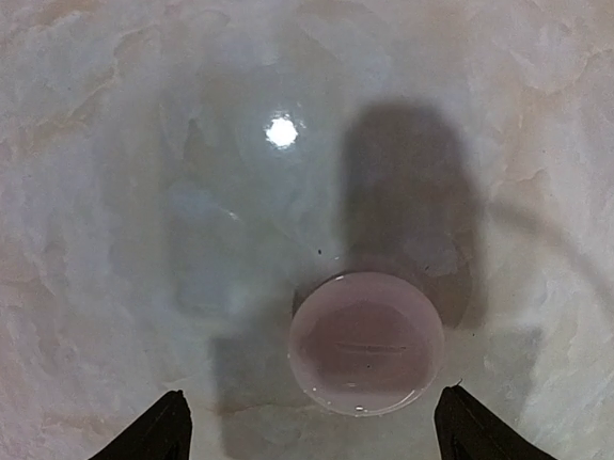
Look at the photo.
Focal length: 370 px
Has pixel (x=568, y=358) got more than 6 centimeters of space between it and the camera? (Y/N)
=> Y
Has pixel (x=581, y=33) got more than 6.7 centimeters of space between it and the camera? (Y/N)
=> Y
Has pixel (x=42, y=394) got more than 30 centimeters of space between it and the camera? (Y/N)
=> N
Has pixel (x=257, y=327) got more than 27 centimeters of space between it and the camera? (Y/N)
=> N
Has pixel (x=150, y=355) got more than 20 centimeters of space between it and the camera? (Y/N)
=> N
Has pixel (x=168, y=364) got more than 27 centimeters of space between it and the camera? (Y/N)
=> N
